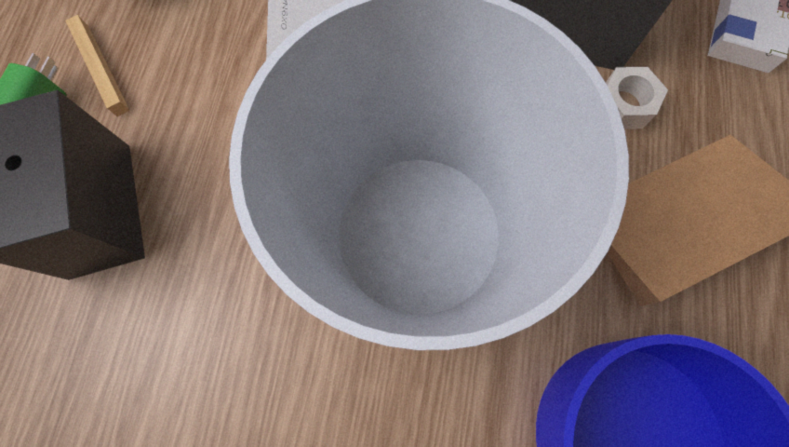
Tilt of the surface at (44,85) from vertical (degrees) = 1 deg
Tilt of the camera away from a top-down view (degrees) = 17 deg
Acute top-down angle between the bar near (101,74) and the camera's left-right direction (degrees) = 59 deg
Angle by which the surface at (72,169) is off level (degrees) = 90 deg
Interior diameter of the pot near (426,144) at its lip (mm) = 151 millimetres
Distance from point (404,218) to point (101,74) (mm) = 255 millimetres
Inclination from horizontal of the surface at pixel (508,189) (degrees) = 81 deg
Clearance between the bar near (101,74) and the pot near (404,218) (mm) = 179 millimetres
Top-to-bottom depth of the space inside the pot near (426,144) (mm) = 135 millimetres
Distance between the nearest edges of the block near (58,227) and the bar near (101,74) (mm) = 27 millimetres
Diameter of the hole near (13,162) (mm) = 10 millimetres
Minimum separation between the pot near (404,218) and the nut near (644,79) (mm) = 101 millimetres
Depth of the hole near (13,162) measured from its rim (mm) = 8 millimetres
